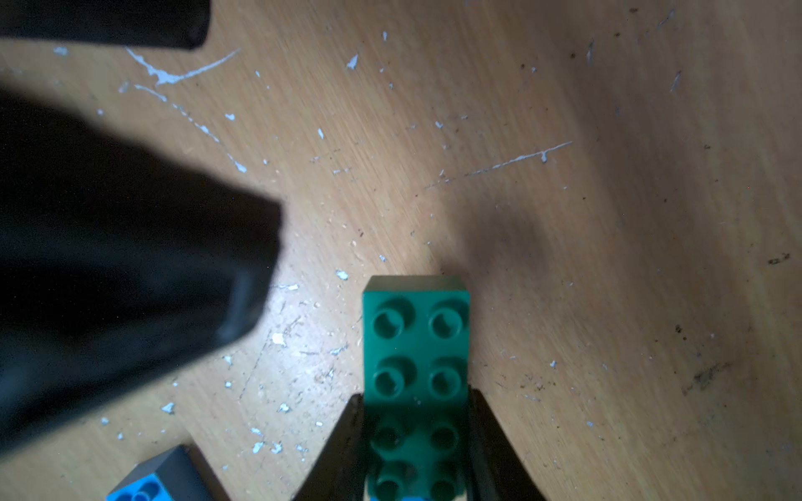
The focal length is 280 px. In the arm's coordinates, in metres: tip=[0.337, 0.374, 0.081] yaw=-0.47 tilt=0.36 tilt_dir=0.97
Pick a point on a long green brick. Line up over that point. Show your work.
Long green brick: at (416, 342)
Going straight down, the gripper lands at: (405, 409)
Error right in the picture ~ 0.003 m
Error up in the picture ~ 0.027 m
Picture right, in the arm's axes = (cos(yaw), sin(yaw)) = (cos(-0.47), sin(-0.47)) = (0.892, -0.453)
Picture up, in the arm's axes = (-sin(yaw), cos(yaw)) = (0.453, 0.892)
Move = error right * picture right + error up * picture up = 0.003 * (0.892, -0.453) + 0.027 * (0.453, 0.892) = (0.015, 0.023) m
Target = tip + move = (0.337, 0.374) + (0.015, 0.023) = (0.352, 0.397) m
Distance to move = sqrt(0.015**2 + 0.023**2) = 0.027 m
Already lined up (within 0.02 m)? 0.027 >= 0.02, so no
